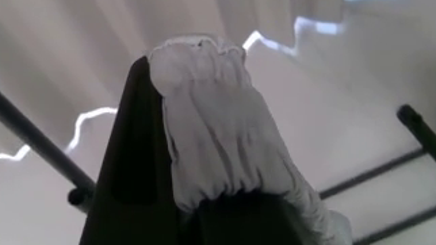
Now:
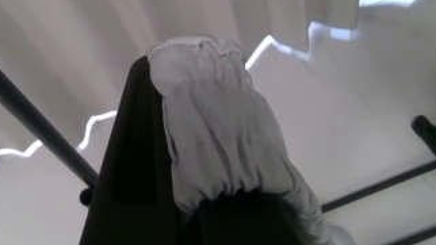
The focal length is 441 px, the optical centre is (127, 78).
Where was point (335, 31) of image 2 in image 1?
[320, 26]
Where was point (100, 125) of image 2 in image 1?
[91, 123]
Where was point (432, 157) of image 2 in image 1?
[418, 145]
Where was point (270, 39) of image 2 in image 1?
[256, 35]
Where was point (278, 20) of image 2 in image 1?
[264, 16]
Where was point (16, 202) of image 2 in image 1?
[9, 205]
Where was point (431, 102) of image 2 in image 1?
[415, 91]
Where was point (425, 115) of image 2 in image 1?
[410, 104]
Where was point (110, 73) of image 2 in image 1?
[98, 71]
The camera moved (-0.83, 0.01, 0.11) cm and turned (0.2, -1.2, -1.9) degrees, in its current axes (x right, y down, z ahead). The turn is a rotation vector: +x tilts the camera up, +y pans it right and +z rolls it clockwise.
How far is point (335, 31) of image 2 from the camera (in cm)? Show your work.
Same point in image 1: (320, 26)
Lens distortion: small
With the camera's turn undone = (320, 26) rotated by (-0.2, 1.2, 1.9) degrees = (333, 34)
Parallax in y = 34 - 31 = 3 px, too small to triangulate
Depth by eye ≈ 144.6 cm
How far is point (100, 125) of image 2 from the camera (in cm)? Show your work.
Same point in image 1: (91, 123)
Lens distortion: small
With the camera's turn undone = (91, 123) rotated by (-0.2, 1.2, 1.9) degrees = (99, 123)
Parallax in y = 123 - 125 = -2 px, too small to triangulate
Depth by eye ≈ 154.3 cm
